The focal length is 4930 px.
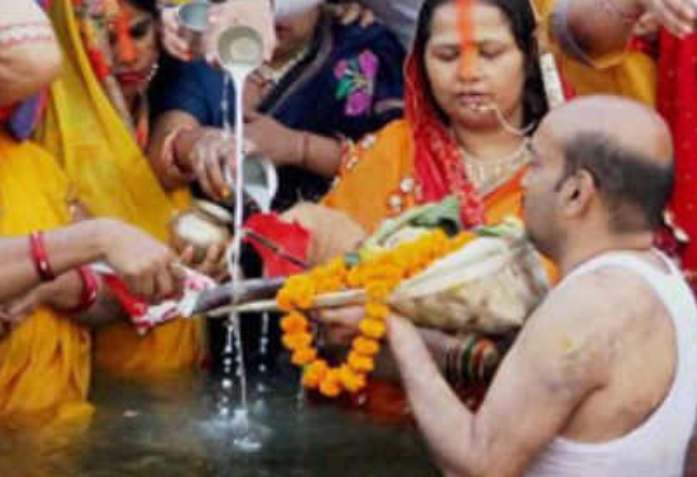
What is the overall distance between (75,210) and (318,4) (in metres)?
0.85

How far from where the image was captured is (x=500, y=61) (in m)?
12.0

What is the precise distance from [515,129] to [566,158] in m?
1.70

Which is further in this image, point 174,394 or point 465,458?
point 174,394

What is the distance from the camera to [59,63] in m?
12.1

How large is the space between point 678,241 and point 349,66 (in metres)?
1.14

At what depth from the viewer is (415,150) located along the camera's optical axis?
1225cm

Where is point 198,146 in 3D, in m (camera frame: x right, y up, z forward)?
(-0.39, 0.24, 12.66)

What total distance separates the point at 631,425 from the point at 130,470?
1.42 meters

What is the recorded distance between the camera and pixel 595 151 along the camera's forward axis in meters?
10.5

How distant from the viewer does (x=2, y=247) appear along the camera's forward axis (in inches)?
457

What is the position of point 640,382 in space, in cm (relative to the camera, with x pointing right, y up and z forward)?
(61, -30, 1035)

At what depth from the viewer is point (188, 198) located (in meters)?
13.0

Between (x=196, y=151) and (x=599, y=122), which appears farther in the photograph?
(x=196, y=151)

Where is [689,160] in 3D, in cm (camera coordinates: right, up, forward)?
(88, 20, 1269)

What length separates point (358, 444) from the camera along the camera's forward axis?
38.7 ft

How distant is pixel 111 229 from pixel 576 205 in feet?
4.69

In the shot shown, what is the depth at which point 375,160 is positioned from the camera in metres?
12.3

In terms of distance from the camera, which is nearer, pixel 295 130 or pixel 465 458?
pixel 465 458

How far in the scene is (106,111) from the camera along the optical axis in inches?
504

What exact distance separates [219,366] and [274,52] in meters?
0.85
